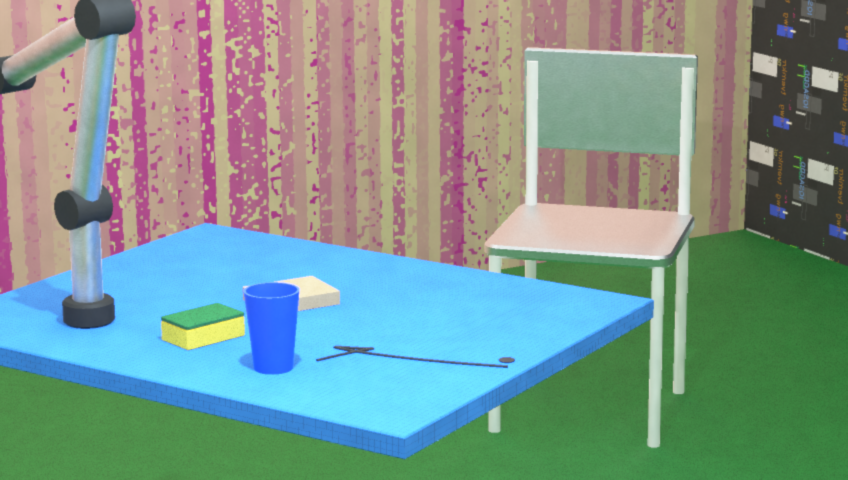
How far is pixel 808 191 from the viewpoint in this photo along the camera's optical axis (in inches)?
249.38

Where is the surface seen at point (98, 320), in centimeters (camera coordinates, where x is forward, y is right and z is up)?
(290.7, -45.9, -11.4)

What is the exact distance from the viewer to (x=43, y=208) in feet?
17.84

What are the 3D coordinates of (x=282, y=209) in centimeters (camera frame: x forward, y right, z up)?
(579.1, -39.8, 8.6)

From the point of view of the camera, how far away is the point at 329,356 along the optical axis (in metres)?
2.77

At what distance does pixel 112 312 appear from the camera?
2927 mm

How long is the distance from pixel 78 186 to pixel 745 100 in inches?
156.47

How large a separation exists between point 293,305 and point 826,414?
2.57 metres

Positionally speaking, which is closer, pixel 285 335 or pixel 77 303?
pixel 285 335

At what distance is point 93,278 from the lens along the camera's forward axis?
2.91m

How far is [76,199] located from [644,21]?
364.2cm

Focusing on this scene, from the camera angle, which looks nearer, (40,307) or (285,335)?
(285,335)

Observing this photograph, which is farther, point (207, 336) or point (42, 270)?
point (42, 270)

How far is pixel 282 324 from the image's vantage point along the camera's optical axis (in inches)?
106.03

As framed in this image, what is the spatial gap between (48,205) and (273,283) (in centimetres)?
281.6

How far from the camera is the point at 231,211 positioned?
224.94 inches

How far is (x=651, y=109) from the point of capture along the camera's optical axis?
4.97 m
